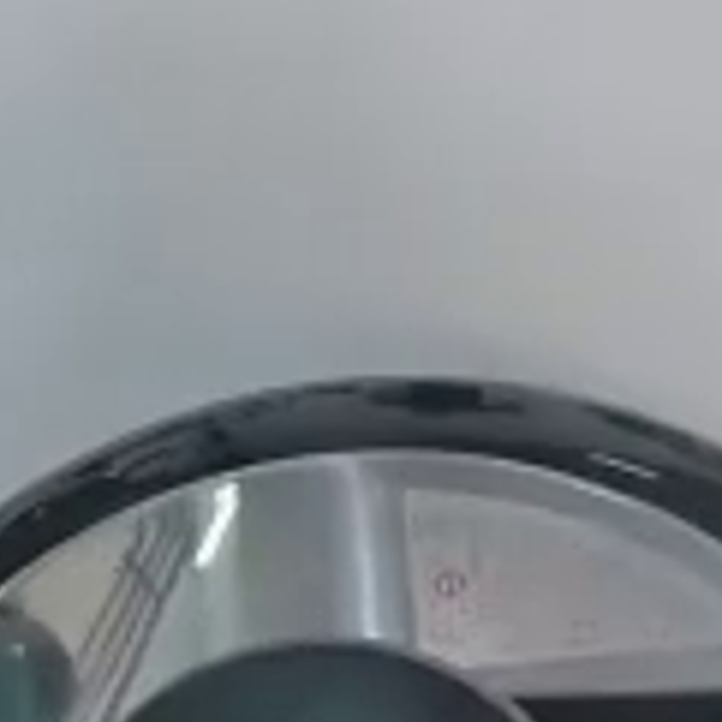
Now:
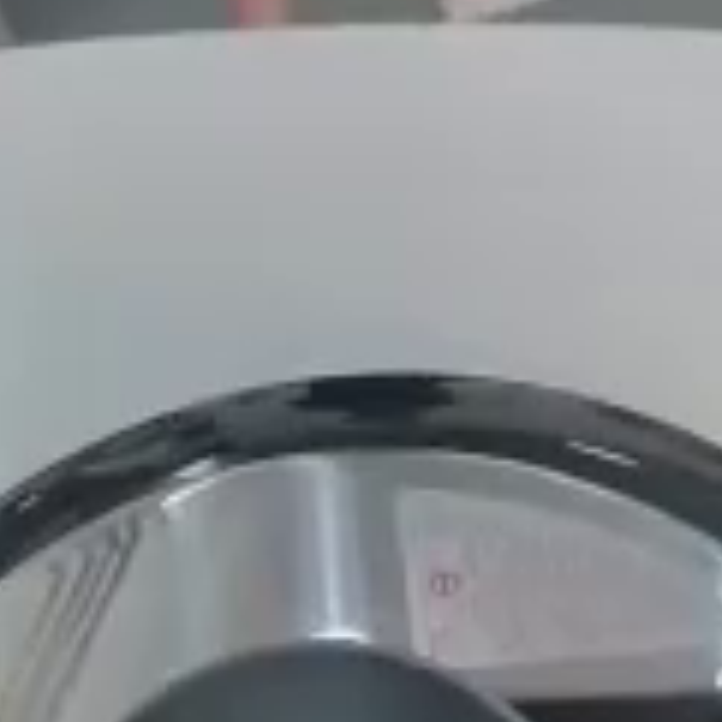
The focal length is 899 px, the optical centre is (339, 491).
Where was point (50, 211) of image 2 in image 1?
[4, 20]
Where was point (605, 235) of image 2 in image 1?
[654, 36]
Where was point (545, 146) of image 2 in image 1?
out of view
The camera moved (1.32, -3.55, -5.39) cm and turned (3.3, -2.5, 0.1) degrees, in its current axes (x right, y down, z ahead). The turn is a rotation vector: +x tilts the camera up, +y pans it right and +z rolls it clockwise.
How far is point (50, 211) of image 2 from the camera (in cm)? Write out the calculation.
Match in image 1: (4, 20)
Lens distortion: too large to triangulate
Estimated depth ~ 36.7 cm
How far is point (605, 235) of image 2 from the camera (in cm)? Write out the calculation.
Match in image 1: (654, 36)
Lens distortion: too large to triangulate
Estimated depth ~ 31.7 cm
